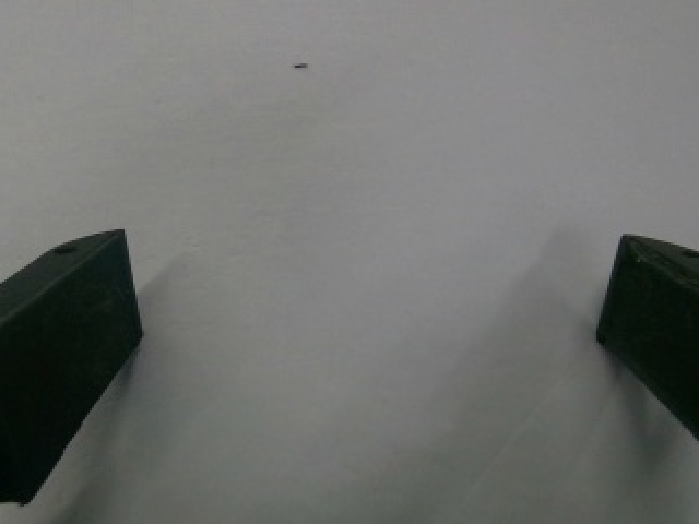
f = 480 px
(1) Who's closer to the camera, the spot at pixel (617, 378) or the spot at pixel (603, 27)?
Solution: The spot at pixel (617, 378).
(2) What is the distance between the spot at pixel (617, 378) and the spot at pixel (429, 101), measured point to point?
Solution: 7.8 centimeters.
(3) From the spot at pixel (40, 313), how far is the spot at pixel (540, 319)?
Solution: 9.1 centimeters.
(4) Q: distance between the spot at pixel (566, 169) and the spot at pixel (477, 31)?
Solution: 4.8 centimeters.
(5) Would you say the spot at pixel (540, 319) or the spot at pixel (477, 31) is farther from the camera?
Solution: The spot at pixel (477, 31).
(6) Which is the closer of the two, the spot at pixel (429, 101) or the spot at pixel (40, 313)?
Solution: The spot at pixel (40, 313).
